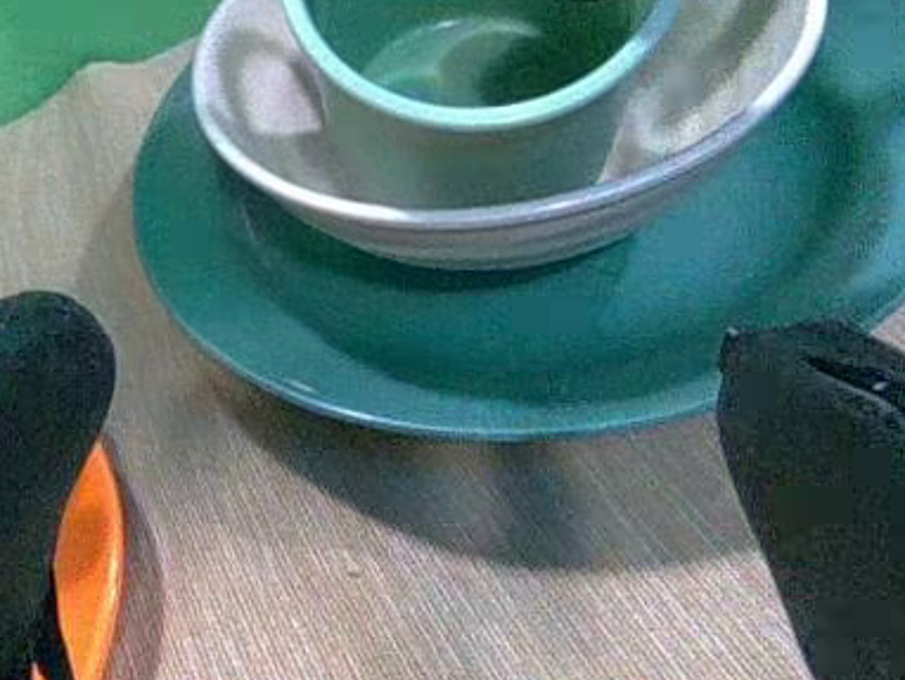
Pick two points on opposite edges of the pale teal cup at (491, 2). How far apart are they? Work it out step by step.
Actual size ~ 7.8 cm
Edge pixels: (285, 2), (676, 2)
Size in the image = 676 - 285 = 391 px
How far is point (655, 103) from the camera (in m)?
0.25
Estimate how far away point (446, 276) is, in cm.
25.9
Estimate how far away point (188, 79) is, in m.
0.33
